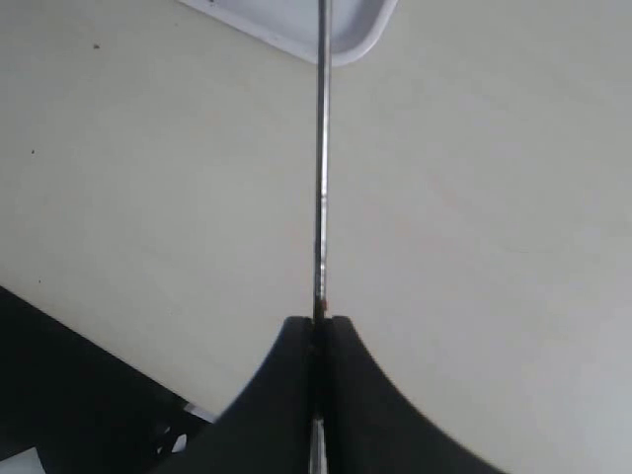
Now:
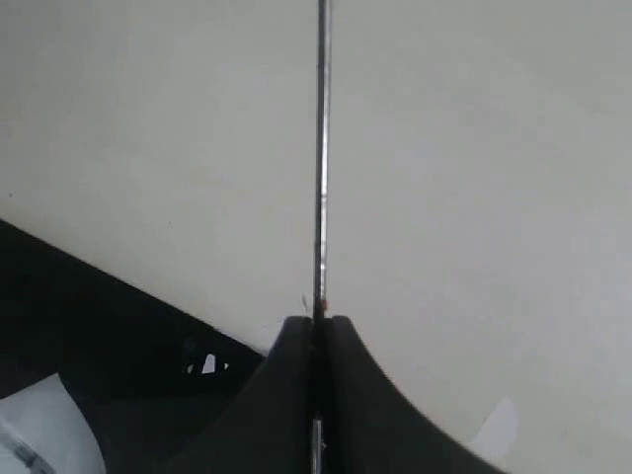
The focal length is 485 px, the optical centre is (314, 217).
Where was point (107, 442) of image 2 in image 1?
out of view
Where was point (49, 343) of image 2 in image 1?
[38, 417]
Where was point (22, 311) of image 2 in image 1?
[20, 384]
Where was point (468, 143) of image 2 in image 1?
[416, 267]
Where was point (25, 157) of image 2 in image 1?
[58, 251]
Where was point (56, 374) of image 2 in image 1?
[34, 449]
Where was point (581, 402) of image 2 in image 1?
out of view
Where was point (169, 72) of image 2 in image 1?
[189, 195]
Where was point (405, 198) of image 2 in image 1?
[367, 306]
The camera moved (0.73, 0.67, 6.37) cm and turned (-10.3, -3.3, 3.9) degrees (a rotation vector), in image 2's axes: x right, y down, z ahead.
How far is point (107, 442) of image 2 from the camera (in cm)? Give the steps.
Same point in image 1: out of view, so can't triangulate
Depth ≈ 38.6 cm
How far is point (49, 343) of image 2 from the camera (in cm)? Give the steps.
Same point in image 1: (38, 417)
Lens distortion: small
Corrected for the turn = (38, 417) rotated by (10.3, 3.3, -3.9) degrees = (98, 332)
Shift in x = 98 − 49 = 49 px
Pixels from centre = 98 − 314 = -216 px
Depth = (focal length × move right − pixels from centre × move ahead) / shift = (485 × 0.73 − (-216) × 6.37) / 49 = (354.05 − (-1375.92)) / 49 = 1729.97 / 49 = 35.3 cm
